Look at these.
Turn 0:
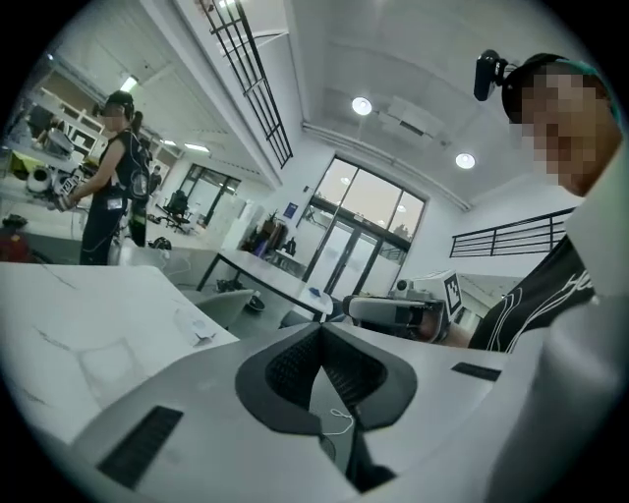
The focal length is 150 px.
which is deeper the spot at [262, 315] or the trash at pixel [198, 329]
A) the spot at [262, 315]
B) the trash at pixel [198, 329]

A) the spot at [262, 315]

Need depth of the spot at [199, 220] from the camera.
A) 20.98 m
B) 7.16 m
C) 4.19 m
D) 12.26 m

C) 4.19 m

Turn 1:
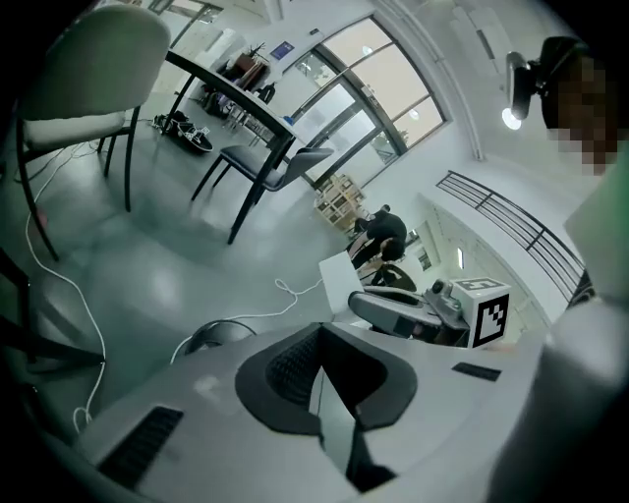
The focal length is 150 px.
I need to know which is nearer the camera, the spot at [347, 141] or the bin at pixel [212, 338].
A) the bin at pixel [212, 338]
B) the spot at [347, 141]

A) the bin at pixel [212, 338]

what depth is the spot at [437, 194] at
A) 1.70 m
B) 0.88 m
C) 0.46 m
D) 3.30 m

D) 3.30 m

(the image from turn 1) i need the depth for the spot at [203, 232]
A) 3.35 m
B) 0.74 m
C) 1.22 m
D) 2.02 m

B) 0.74 m

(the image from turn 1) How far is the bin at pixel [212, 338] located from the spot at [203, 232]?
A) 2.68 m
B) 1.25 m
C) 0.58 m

C) 0.58 m

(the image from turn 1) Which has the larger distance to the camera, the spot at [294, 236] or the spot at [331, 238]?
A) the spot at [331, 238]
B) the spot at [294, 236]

A) the spot at [331, 238]

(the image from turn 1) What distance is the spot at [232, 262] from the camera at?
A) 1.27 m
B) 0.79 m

B) 0.79 m

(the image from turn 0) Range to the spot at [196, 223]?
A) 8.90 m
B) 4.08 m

B) 4.08 m

